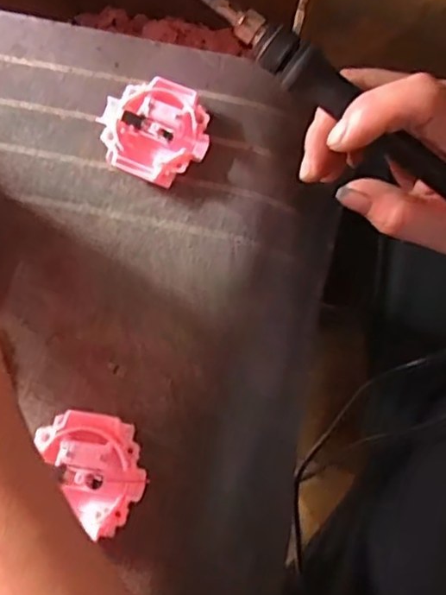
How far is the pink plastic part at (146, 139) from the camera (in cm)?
33.0
